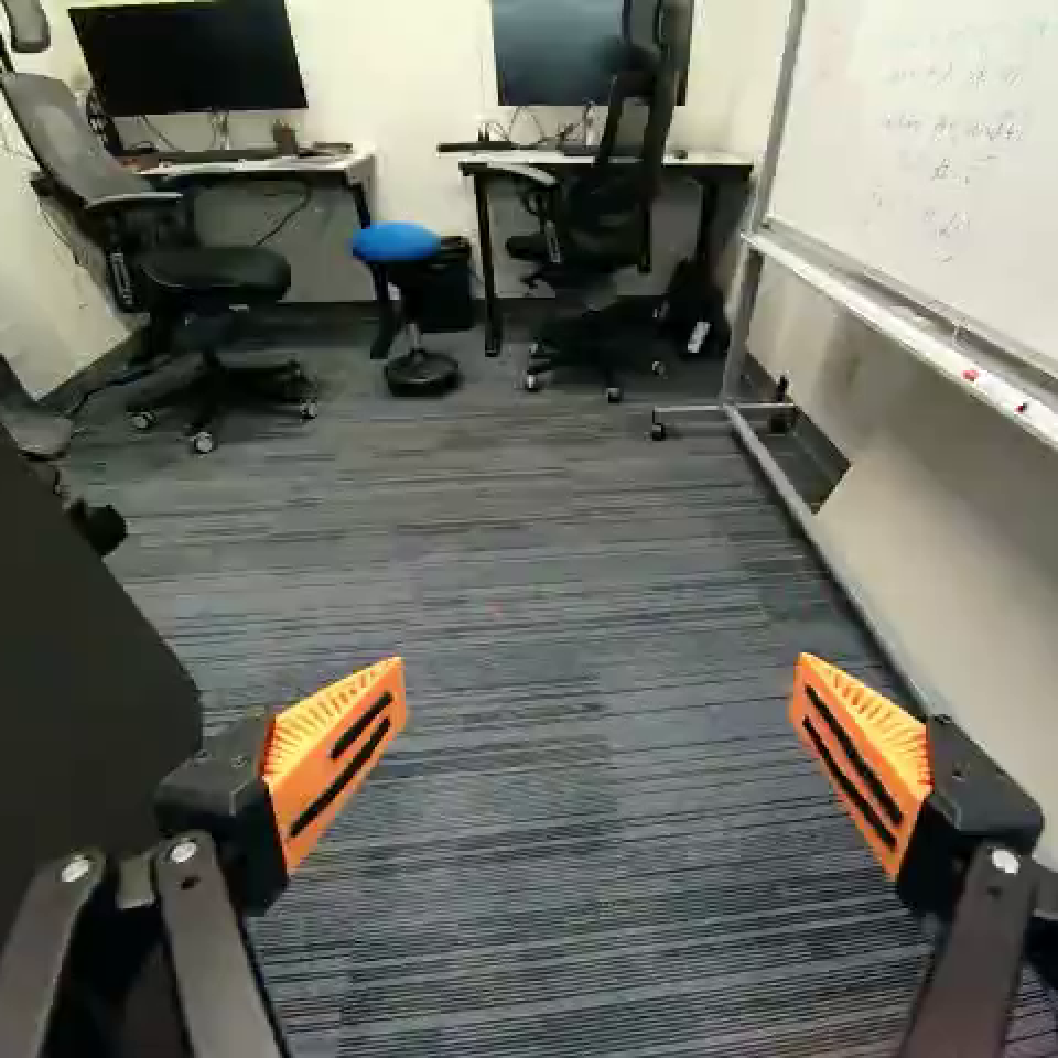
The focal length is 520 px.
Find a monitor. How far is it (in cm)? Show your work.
Location: (155, 56)
Edge pixels: (87, 62), (294, 52)
Size in pixels = √((294 - 87)² + (62 - 52)²) = 207 px
Real size ≈ 80.9 cm
Depth = focal length · real size / size in pixels = 520 · 80.9 / 207 = 203.2 cm
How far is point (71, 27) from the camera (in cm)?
195.7
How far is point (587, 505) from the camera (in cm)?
167.0
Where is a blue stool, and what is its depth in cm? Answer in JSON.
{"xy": [395, 247], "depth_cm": 187.3}
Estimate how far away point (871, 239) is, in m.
1.08
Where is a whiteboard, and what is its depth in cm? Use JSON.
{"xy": [1041, 164], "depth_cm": 71.3}
